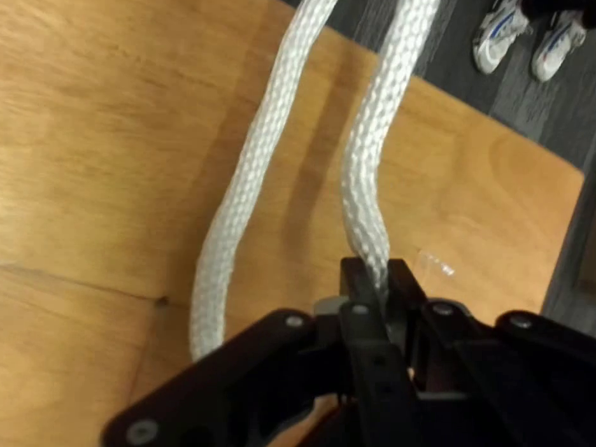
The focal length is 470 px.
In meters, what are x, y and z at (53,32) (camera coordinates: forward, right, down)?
(0.175, -0.092, -0.072)

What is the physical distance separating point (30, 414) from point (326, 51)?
0.203 metres

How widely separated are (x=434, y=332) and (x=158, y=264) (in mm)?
128

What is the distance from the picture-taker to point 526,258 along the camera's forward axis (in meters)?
0.288

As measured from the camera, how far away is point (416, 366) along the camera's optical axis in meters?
0.135

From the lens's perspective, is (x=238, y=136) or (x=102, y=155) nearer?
(x=102, y=155)

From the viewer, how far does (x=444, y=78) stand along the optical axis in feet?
4.357

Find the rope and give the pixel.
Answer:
[361,172]

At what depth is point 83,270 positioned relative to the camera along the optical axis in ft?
0.625

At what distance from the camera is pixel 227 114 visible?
0.675ft

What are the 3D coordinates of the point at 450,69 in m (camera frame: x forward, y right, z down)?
(1.331, 0.430, -0.435)

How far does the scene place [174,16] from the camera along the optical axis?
19.2 centimetres

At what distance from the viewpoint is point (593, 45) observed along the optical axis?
5.037 ft

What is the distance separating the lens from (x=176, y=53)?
19.4 cm

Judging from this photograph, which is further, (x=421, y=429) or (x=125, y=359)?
(x=125, y=359)

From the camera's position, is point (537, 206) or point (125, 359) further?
point (537, 206)

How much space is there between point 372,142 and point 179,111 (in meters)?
0.086

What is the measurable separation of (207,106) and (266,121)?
2.8 cm
